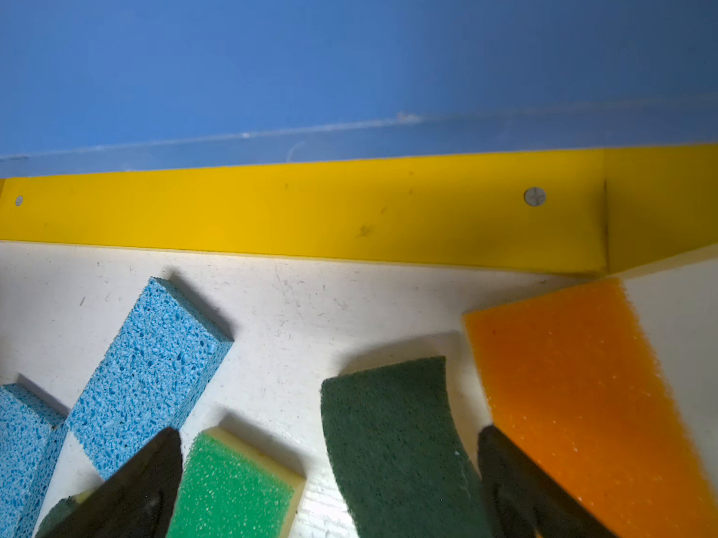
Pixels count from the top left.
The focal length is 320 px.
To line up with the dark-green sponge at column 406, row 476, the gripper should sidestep right.
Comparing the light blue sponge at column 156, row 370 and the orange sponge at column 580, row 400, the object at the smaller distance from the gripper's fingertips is the orange sponge.
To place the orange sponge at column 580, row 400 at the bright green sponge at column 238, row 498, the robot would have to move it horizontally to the left in the image.
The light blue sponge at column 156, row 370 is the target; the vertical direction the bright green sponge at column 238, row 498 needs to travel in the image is up.
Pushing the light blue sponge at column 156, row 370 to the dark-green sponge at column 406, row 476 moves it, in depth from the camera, closer
